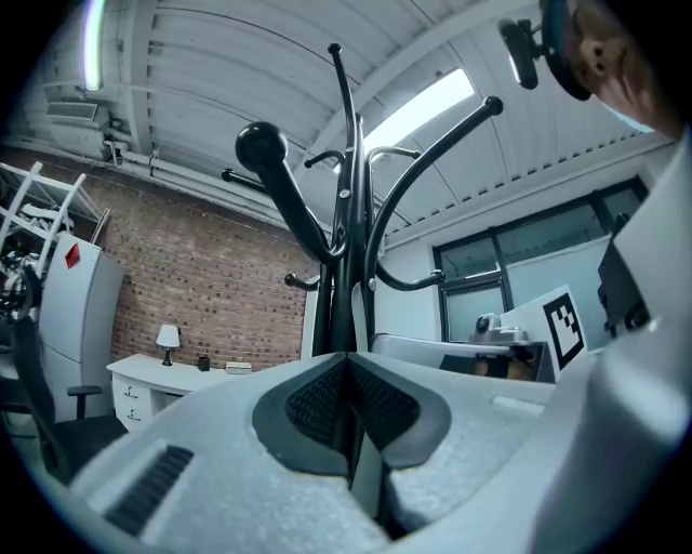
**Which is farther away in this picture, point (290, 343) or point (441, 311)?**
point (441, 311)

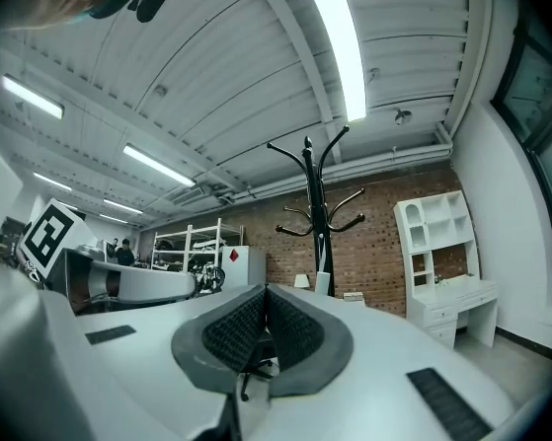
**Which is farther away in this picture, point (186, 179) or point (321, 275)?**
point (186, 179)

